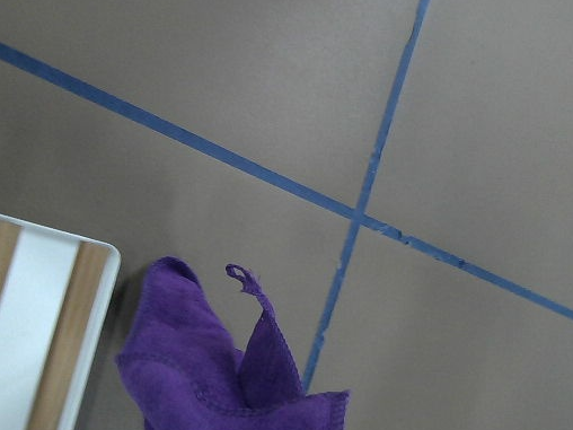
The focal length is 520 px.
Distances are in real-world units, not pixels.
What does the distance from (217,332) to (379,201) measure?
210mm

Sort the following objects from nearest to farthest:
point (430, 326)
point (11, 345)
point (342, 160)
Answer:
point (11, 345) → point (342, 160) → point (430, 326)

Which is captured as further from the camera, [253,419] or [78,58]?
[78,58]

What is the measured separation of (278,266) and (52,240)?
0.545ft

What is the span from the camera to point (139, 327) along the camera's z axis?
0.980ft

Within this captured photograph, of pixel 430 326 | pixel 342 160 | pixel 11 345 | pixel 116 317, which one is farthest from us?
pixel 430 326

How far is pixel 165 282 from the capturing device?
1.141 feet

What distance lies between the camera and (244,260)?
0.406 metres

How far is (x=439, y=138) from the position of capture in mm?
492

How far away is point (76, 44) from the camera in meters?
0.353

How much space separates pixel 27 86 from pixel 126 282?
5.65 inches

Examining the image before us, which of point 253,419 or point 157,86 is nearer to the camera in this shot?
point 253,419

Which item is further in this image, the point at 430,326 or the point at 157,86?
the point at 430,326

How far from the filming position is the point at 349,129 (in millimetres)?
448

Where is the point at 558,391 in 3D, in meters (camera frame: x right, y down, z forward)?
(0.300, 0.194, 0.570)

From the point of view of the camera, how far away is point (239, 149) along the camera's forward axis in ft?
1.327

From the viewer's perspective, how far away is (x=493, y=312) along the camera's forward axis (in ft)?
1.722

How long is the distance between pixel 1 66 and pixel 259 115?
17.8 centimetres

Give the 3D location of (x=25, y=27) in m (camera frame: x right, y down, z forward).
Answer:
(-0.167, -0.120, 0.340)

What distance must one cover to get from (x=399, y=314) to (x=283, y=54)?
0.247 m

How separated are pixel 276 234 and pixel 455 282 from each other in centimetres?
19.5

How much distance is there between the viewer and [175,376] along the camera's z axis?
0.235m

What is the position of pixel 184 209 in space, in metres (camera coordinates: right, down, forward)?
(-0.075, -0.004, 0.385)
